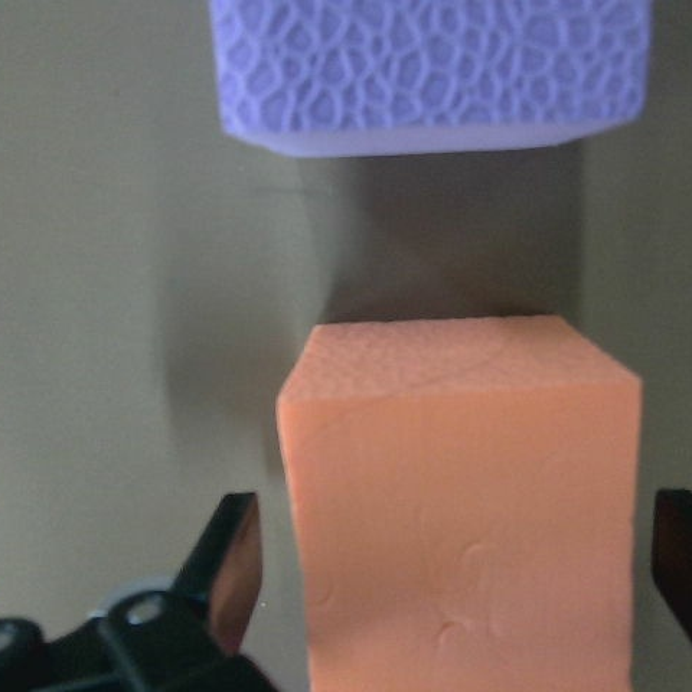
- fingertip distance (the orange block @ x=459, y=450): 0.056 m
